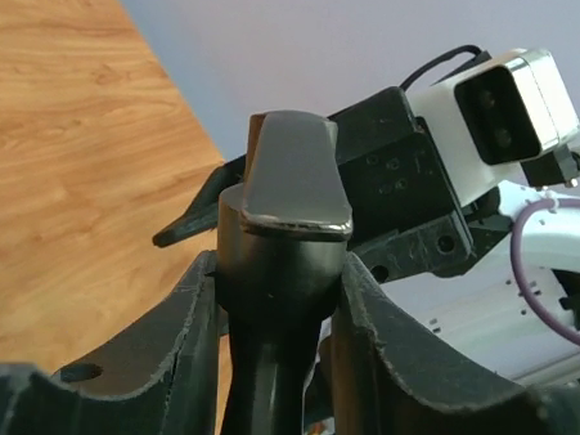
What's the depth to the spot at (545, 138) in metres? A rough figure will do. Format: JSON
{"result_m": 0.23}
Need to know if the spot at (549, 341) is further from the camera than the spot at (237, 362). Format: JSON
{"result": true}
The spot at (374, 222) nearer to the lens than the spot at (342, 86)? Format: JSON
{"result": true}
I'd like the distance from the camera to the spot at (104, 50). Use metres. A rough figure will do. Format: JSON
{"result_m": 0.76}
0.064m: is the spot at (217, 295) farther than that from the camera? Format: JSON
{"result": true}
